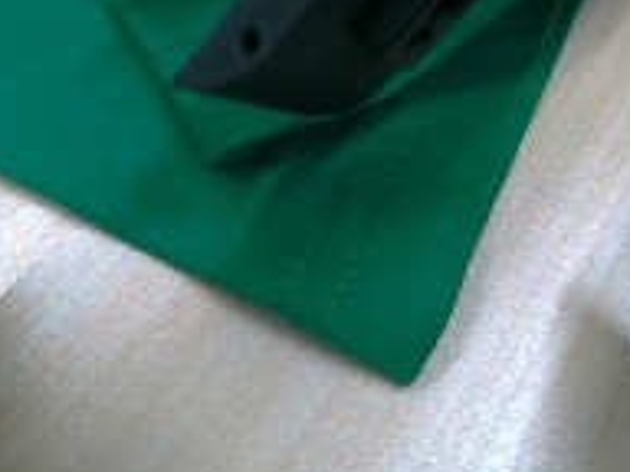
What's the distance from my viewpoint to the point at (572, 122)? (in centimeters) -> 12 cm.
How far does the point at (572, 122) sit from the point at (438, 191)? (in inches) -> 1 in.
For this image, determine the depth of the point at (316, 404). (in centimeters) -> 10 cm.
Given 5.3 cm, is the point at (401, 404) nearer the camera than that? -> No.
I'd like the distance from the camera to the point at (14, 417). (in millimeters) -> 91 mm.
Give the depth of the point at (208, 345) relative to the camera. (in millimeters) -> 97 mm.
